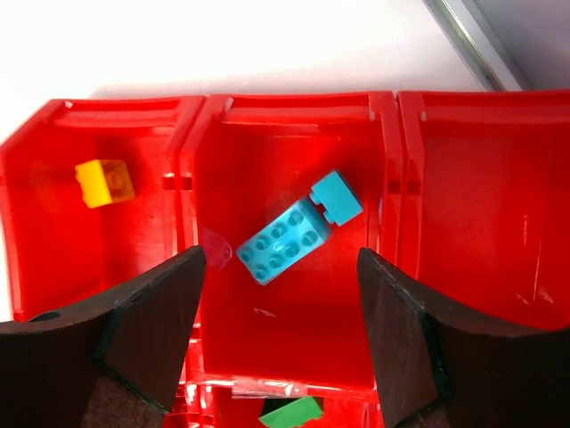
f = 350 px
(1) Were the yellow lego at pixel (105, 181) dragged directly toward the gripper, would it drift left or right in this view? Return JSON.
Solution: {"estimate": "right"}
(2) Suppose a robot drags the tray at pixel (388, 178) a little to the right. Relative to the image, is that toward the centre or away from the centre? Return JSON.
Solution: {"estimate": "away from the centre"}
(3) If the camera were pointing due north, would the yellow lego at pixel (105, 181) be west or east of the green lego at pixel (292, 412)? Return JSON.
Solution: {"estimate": "west"}
